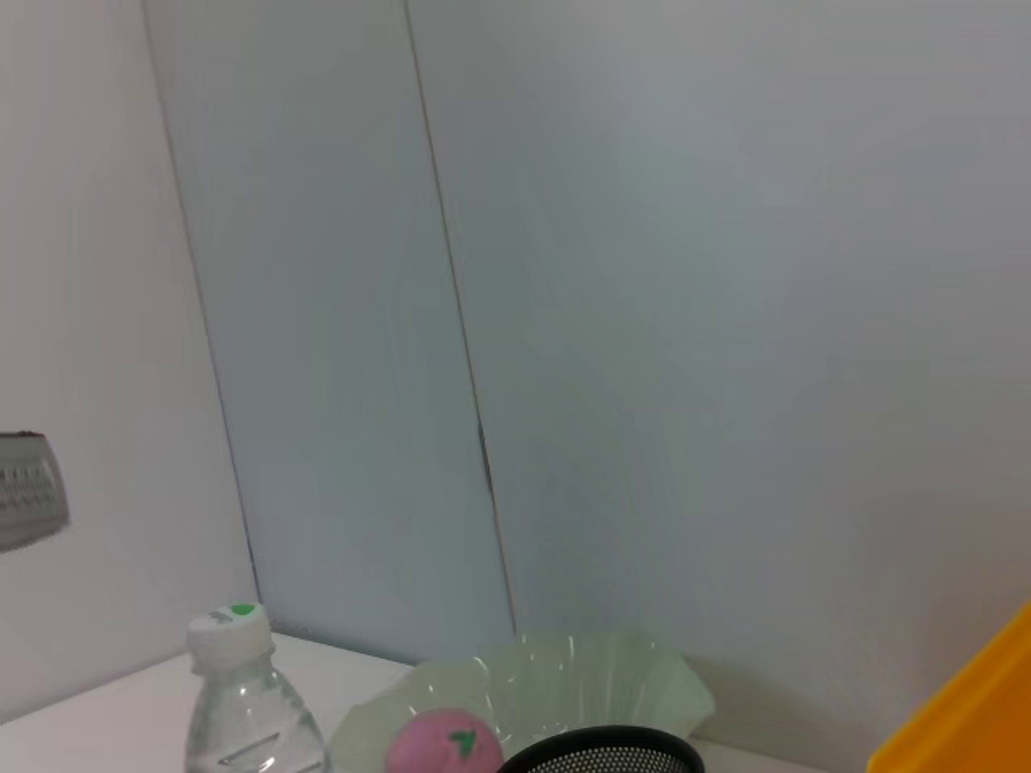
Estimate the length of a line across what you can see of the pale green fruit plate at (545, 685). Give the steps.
True span ≈ 21.3 cm
Edges: (347, 716), (696, 675)
Span in the image = √((696 - 347)² + (716 - 675)²) = 351 px
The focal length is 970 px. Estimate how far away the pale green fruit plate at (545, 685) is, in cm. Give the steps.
Depth = focal length × true span / span in the image = 970 × 21.3 / 351 = 58.9 cm
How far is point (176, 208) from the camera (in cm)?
95.1
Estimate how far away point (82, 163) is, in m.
0.891
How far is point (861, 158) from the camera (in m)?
0.460
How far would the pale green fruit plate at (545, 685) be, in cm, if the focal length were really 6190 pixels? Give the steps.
Depth = focal length × true span / span in the image = 6190 × 21.3 / 351 = 375.6 cm
